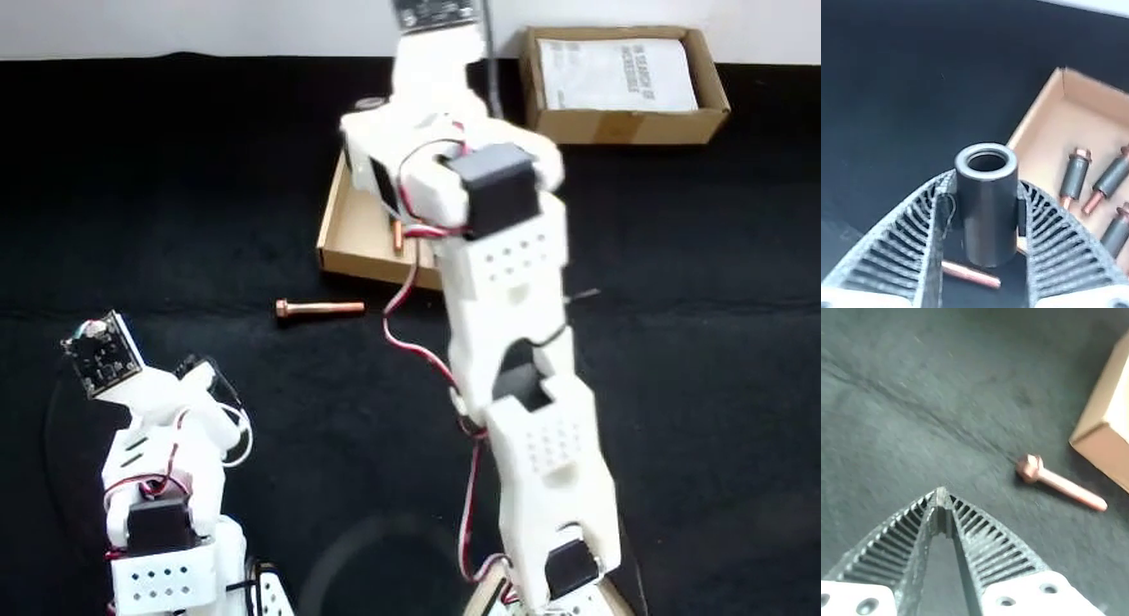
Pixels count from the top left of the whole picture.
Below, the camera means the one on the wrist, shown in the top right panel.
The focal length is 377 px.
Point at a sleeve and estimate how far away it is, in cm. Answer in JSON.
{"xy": [986, 203], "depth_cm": 11.7}
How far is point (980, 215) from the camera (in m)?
0.119
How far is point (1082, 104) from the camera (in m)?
0.360
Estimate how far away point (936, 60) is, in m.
0.404
